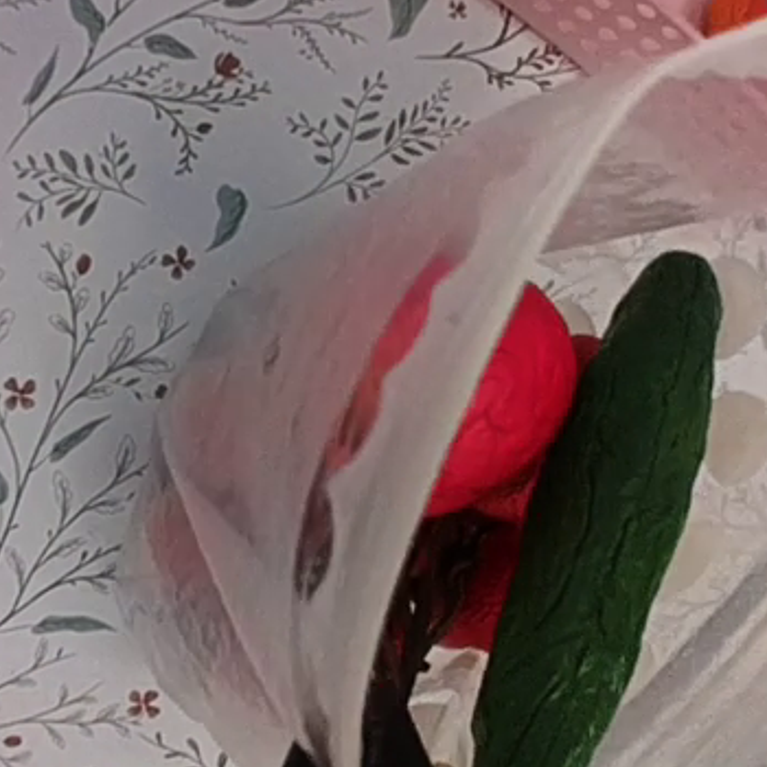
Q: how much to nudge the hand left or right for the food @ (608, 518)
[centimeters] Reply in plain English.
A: For the food @ (608, 518): 5.4 centimeters to the right.
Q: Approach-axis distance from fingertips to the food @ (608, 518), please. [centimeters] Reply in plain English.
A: 5.8 centimeters.
